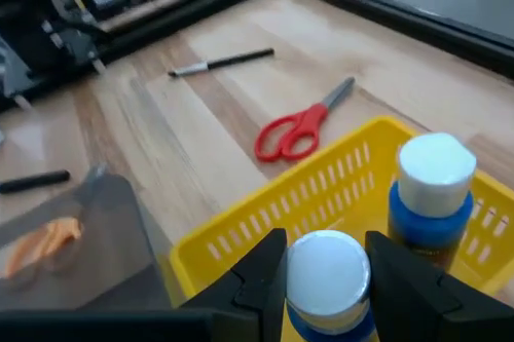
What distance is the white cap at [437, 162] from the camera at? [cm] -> 12.3
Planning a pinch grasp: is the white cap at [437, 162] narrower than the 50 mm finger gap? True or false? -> true
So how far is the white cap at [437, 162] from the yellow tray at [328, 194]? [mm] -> 106
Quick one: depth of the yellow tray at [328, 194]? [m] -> 0.223
